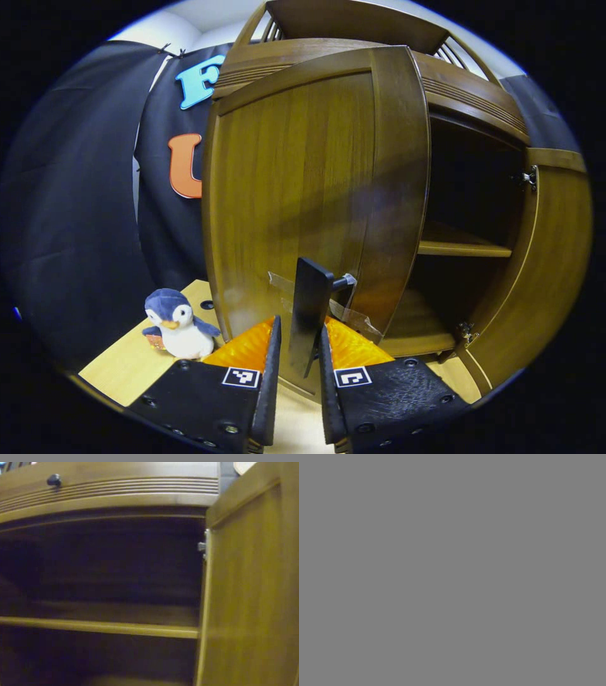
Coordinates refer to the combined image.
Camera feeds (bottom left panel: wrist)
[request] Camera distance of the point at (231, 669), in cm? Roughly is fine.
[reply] The point at (231, 669) sits about 22 centimetres away.
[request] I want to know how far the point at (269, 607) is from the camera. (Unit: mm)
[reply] Close to 153 millimetres.
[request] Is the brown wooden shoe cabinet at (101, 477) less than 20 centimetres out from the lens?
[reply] no
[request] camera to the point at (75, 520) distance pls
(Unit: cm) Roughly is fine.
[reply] Somewhere near 43 centimetres.
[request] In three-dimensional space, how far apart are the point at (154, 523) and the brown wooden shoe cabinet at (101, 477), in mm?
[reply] ~144 millimetres
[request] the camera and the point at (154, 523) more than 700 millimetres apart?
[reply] no
